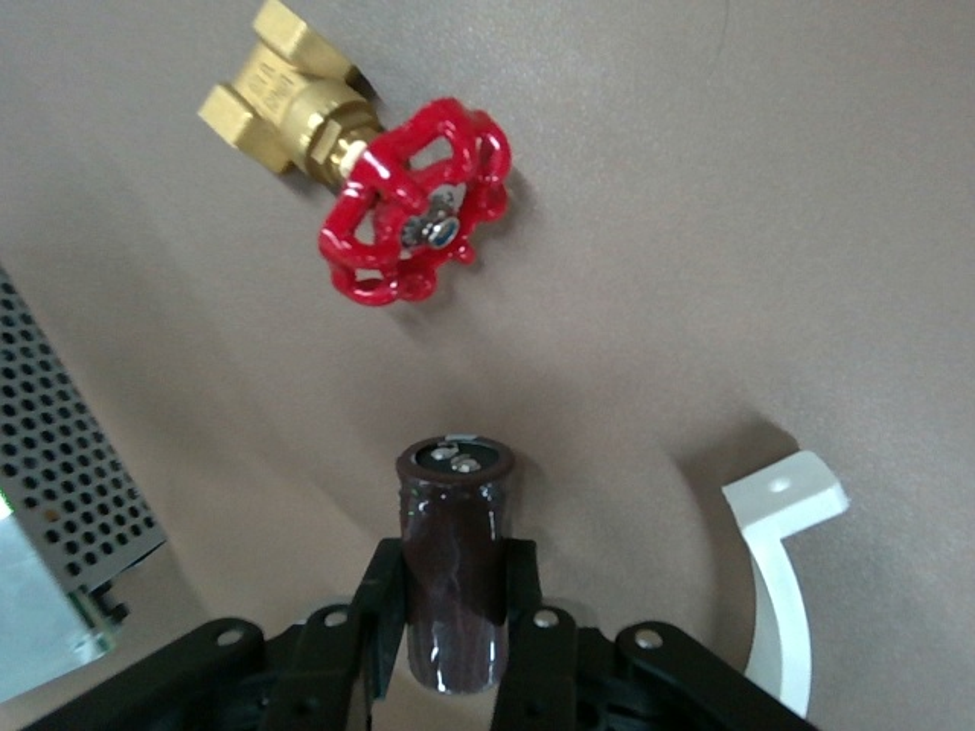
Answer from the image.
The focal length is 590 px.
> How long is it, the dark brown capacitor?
Probably 6.6cm.
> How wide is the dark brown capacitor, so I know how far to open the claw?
Around 2.4cm, I'd say.
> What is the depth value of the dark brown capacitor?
About 14.3cm from the camera.
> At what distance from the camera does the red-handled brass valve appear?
I'd say 11.7cm.
